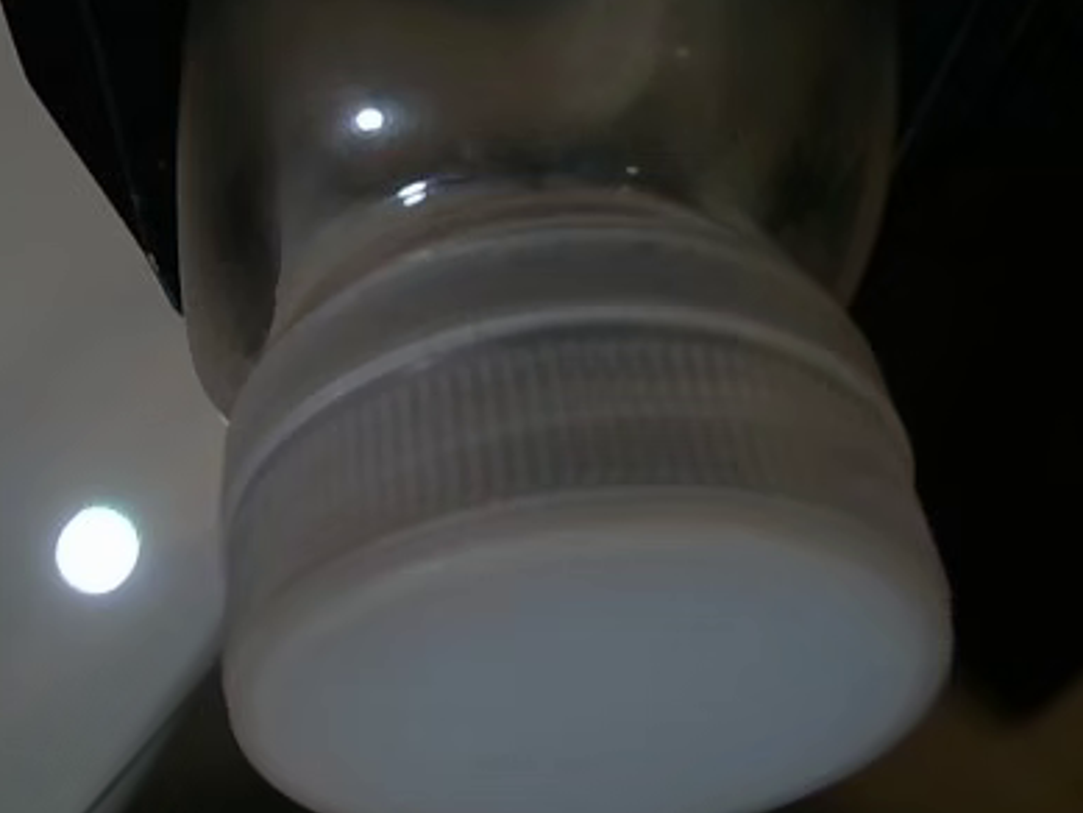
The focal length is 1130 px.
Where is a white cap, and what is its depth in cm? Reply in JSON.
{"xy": [583, 566], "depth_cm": 5.7}
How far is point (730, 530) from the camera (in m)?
0.057
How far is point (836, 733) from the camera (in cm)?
7.0
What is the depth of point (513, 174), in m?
0.065
